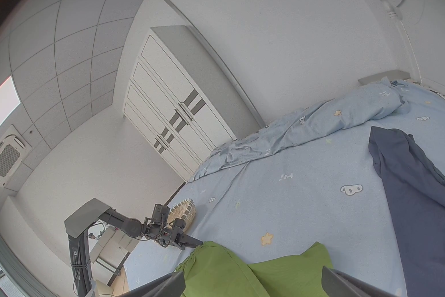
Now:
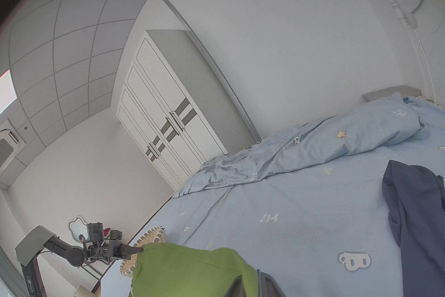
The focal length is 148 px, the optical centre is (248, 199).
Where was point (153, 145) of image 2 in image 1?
[162, 136]
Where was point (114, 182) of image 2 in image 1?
[123, 177]
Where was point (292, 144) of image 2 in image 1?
[298, 123]
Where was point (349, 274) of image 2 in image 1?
[349, 197]
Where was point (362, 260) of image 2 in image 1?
[357, 188]
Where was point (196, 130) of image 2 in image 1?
[205, 118]
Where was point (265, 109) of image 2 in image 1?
[268, 96]
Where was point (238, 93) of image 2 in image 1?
[242, 82]
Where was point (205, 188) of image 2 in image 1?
[221, 168]
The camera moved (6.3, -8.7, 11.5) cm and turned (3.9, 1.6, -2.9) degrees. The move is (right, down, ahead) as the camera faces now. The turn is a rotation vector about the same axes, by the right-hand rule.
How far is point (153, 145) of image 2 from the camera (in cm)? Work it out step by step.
Match in image 1: (162, 136)
Lens distortion: too large to triangulate
Estimated depth ≈ 176.6 cm
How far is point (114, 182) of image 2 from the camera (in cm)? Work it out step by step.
Match in image 1: (123, 177)
Lens distortion: too large to triangulate
Estimated depth ≈ 250.2 cm
